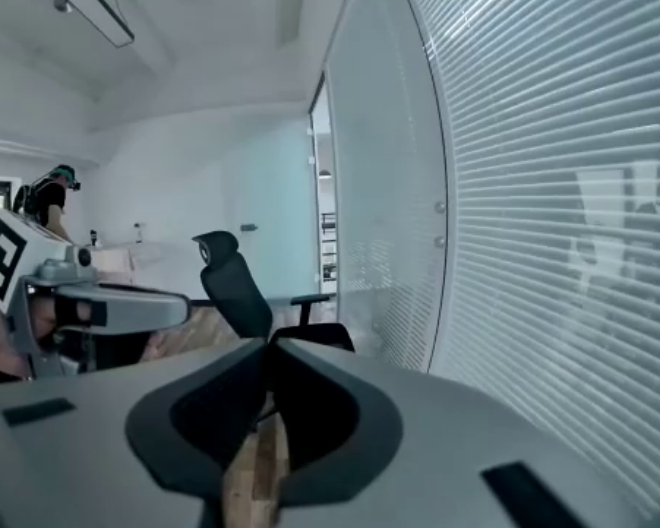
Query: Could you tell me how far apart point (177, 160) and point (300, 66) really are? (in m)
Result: 2.02
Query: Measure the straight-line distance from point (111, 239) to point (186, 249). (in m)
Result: 1.18
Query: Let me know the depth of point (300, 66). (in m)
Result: 2.14
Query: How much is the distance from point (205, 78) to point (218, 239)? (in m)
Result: 2.61
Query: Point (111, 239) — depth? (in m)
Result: 2.04
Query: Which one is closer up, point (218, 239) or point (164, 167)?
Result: point (218, 239)
